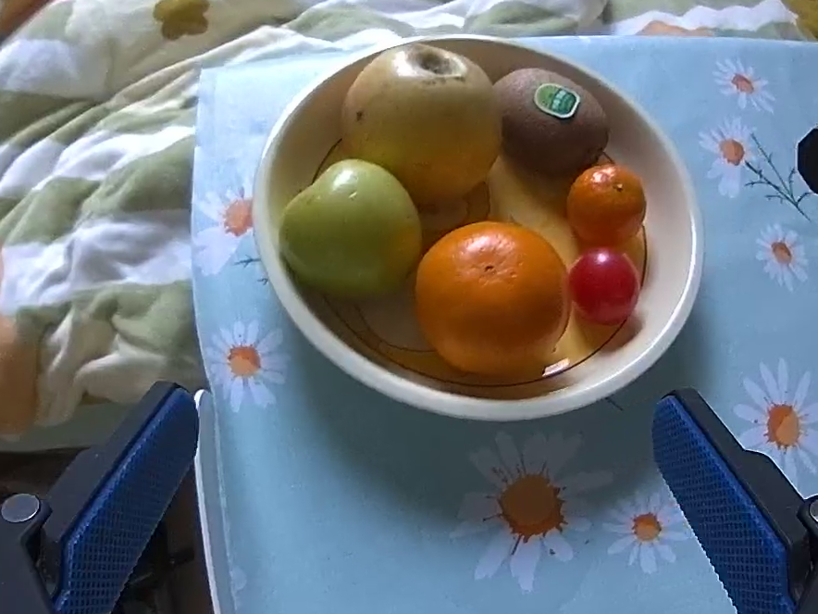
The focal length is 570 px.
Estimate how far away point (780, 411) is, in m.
0.229
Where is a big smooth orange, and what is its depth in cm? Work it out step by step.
Position in the image: (489, 283)
Edges: (492, 221), (492, 375)
Apparent size = 375 - 221 = 154 px
Real size ≈ 5.6 cm
Distance = focal length * real size / apparent size = 570 * 5.6 / 154 = 20.7 cm
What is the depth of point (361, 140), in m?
0.236
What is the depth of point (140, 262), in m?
0.429
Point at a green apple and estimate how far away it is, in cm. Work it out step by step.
Position in the image: (351, 233)
Edges: (301, 279), (406, 190)
Apparent size = sqrt((406 - 301)^2 + (279 - 190)^2) = 138 px
Real size ≈ 5.3 cm
Distance = focal length * real size / apparent size = 570 * 5.3 / 138 = 21.9 cm
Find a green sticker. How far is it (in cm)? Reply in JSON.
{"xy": [551, 99], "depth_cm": 26.3}
